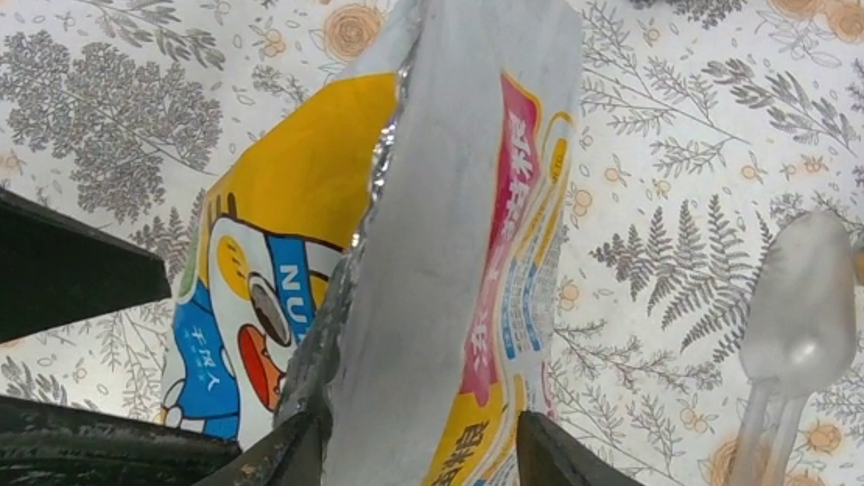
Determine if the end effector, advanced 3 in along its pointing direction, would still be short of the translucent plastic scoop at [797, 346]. yes
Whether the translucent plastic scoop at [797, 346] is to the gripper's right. yes
